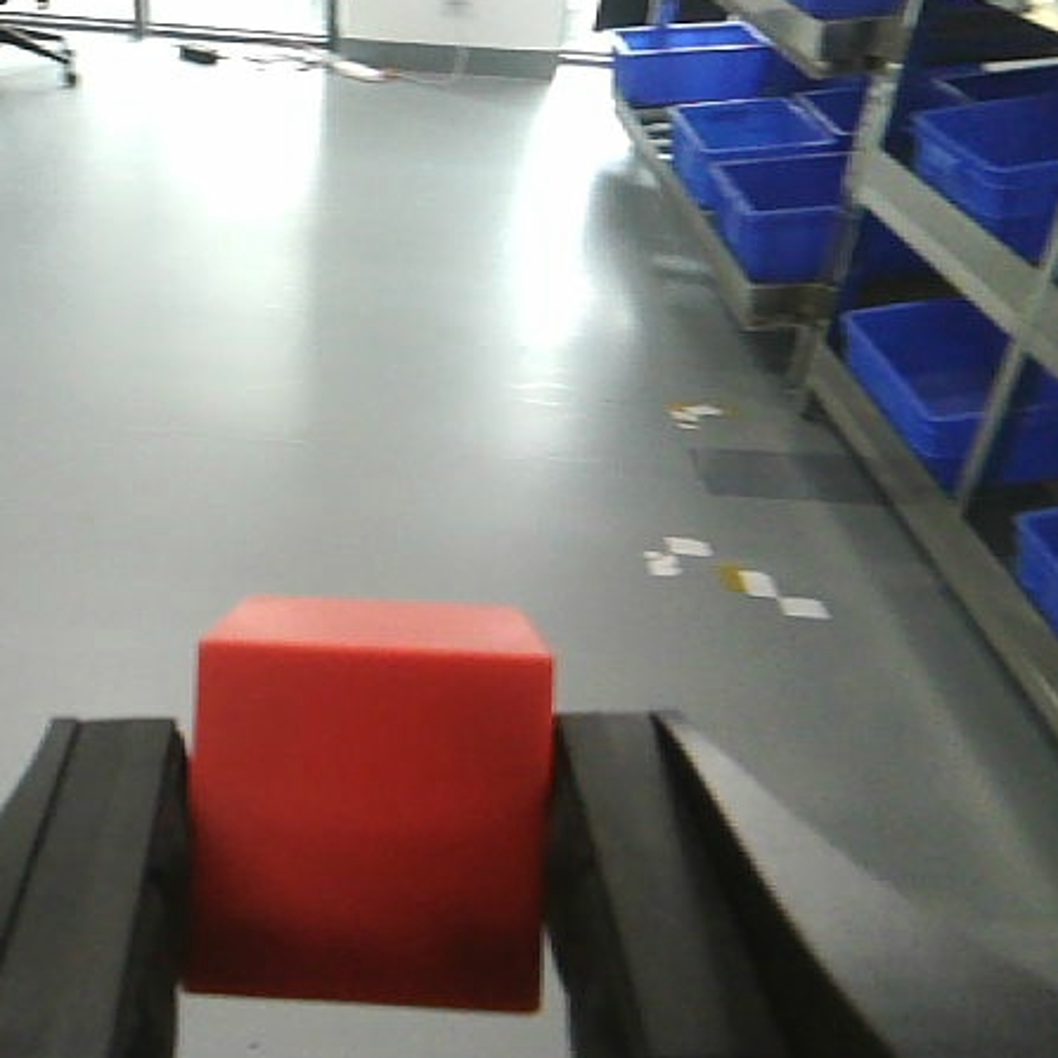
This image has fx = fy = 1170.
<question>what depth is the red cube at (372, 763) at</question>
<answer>0.105m or so.</answer>
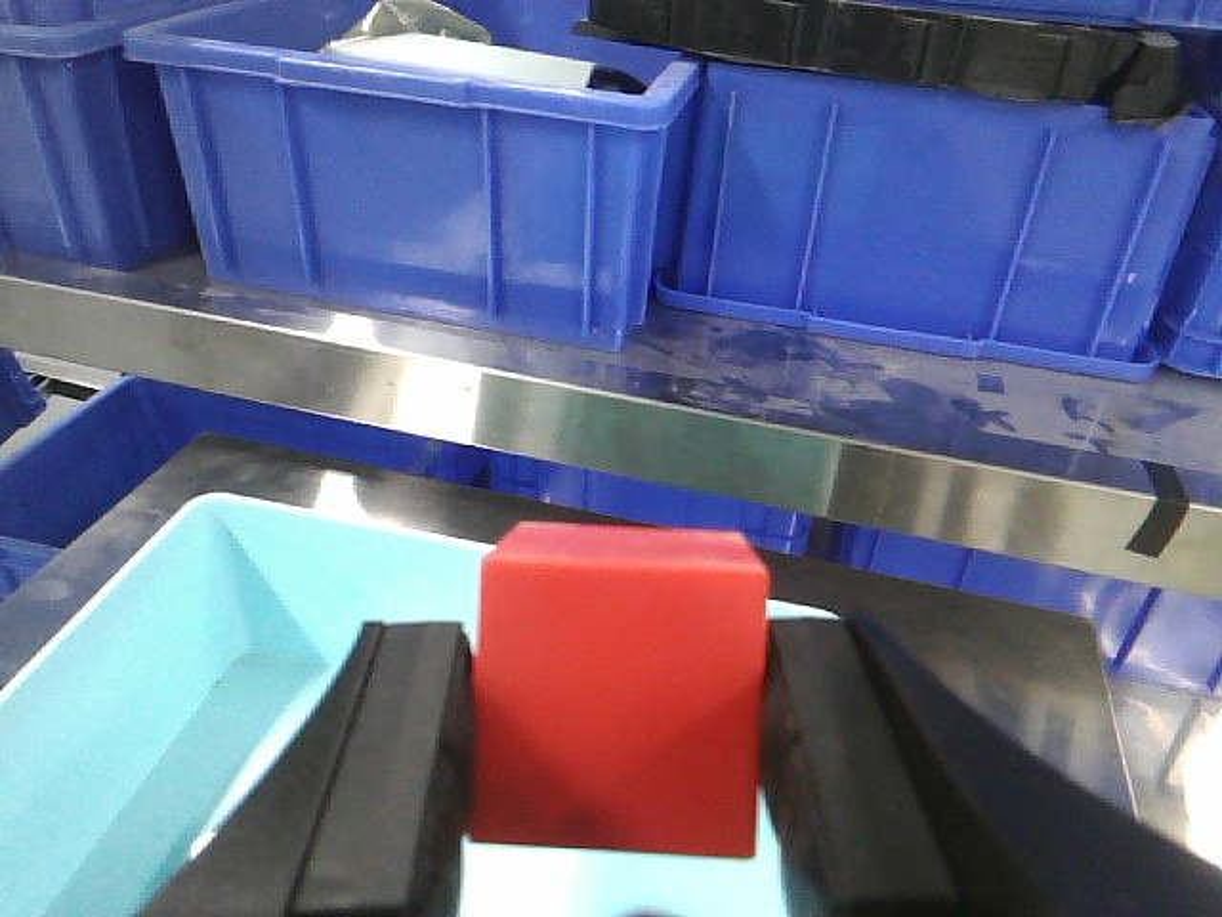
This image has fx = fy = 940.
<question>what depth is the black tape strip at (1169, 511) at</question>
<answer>0.514m or so.</answer>
